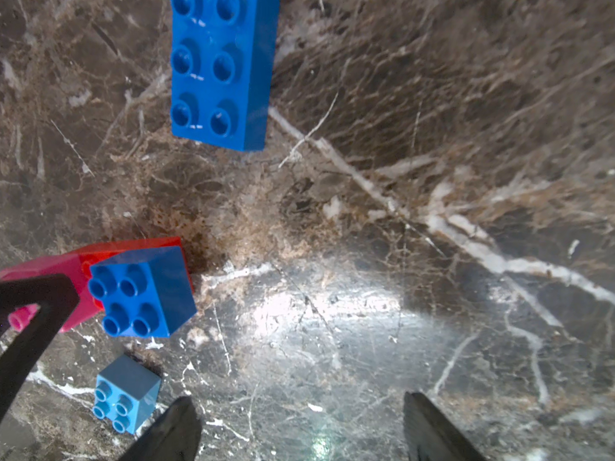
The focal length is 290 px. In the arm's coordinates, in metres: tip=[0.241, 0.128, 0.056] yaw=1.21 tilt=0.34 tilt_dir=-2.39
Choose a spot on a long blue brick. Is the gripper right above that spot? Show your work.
Long blue brick: pixel (222, 69)
Going straight down, the gripper lands at: (332, 326)
Gap right in the picture ≈ -0.038 m
Gap up in the picture ≈ 0.101 m
Picture right, in the arm's axes = (cos(yaw), sin(yaw)) = (cos(1.21), sin(1.21)) = (0.353, 0.936)
Picture up, in the arm's axes = (-sin(yaw), cos(yaw)) = (-0.936, 0.353)
Move = gap right * picture right + gap up * picture up = -0.038 * (0.353, 0.936) + 0.101 * (-0.936, 0.353) = (-0.108, 0.000) m
Goal = tip + move = (0.241, 0.128) + (-0.108, 0.000) = (0.133, 0.128) m
Distance to move = sqrt((-0.108)^2 + 0.000^2) = 0.108 m
Lined up (within 0.02 m)? 0.108 >= 0.02, so no
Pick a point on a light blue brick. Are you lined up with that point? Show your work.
Light blue brick: pixel (125, 392)
Going straight down, the gripper lands at: (332, 326)
Gap right in the picture ≈ -0.121 m
Gap up in the picture ≈ -0.055 m
Picture right, in the arm's axes = (cos(yaw), sin(yaw)) = (cos(1.21), sin(1.21)) = (0.353, 0.936)
Picture up, in the arm's axes = (-sin(yaw), cos(yaw)) = (-0.936, 0.353)
Move = gap right * picture right + gap up * picture up = -0.121 * (0.353, 0.936) + (-0.055) * (-0.936, 0.353) = (0.009, -0.133) m
Goal = tip + move = (0.241, 0.128) + (0.009, -0.133) = (0.250, -0.005) m
Distance to move = sqrt(0.009^2 + (-0.133)^2) = 0.133 m
Lined up (within 0.02 m)? 0.133 >= 0.02, so no
